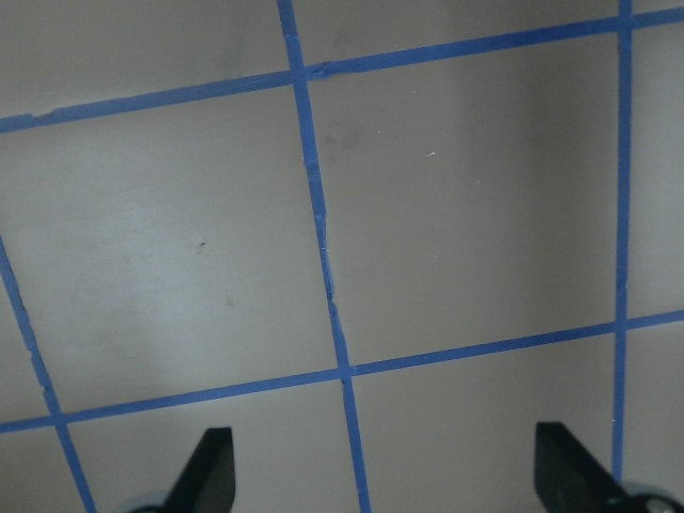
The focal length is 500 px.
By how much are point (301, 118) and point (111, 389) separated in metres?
0.271

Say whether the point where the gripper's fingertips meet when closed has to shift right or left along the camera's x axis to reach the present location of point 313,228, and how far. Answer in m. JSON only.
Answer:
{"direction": "left", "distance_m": 0.035}

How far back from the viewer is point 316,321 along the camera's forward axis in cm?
40.7

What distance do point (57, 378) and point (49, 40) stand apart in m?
0.259

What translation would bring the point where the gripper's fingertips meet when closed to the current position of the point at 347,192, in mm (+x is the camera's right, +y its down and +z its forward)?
(-9, -107, 217)

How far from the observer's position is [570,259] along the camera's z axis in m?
0.405

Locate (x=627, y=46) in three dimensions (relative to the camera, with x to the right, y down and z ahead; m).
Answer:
(0.207, -0.154, 0.359)

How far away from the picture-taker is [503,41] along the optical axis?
0.353 meters

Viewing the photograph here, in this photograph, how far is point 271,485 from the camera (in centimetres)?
45.0

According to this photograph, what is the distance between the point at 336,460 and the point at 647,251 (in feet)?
1.049

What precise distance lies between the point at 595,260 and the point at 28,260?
44.7 cm

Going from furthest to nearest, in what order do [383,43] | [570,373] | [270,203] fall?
[570,373]
[270,203]
[383,43]

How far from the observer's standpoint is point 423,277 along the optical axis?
40.1cm

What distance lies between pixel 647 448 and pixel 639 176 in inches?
10.26

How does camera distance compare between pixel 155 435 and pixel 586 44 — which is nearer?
pixel 586 44

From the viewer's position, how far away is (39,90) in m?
0.343

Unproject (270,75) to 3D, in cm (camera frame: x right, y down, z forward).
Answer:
(-5.1, -12.9, 35.0)

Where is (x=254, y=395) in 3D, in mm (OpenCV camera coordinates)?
(-75, 117, 422)

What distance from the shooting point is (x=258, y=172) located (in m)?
0.369

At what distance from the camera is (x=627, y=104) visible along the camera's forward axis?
14.62 inches

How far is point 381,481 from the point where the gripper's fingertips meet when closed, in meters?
0.332

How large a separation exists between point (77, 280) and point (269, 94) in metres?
0.206

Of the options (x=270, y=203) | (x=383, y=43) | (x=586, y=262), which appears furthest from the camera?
(x=586, y=262)

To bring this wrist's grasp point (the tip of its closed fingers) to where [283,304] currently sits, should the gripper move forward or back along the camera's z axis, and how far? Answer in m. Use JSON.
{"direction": "forward", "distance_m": 0.240}

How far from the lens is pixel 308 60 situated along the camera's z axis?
349mm

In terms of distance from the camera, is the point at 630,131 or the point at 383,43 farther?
the point at 630,131

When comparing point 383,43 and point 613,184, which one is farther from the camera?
point 613,184
